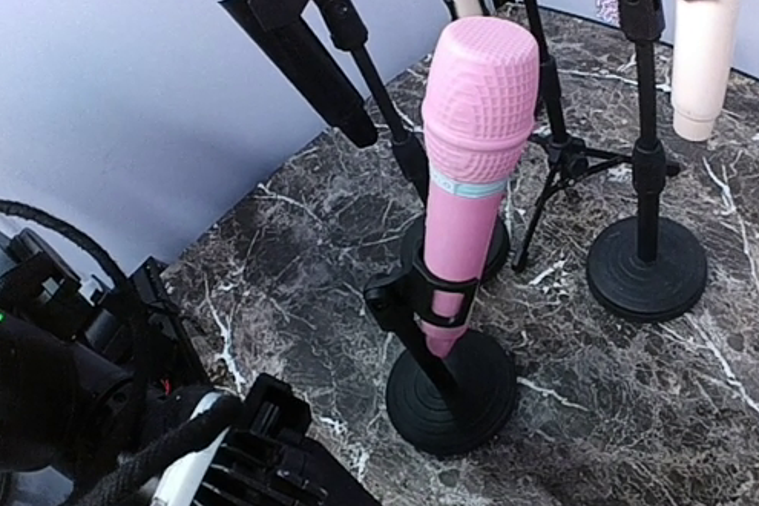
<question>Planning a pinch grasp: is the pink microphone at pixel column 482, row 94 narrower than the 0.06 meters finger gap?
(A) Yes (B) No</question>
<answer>(A)</answer>
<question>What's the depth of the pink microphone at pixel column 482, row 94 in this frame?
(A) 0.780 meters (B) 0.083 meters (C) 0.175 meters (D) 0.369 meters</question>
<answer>(C)</answer>
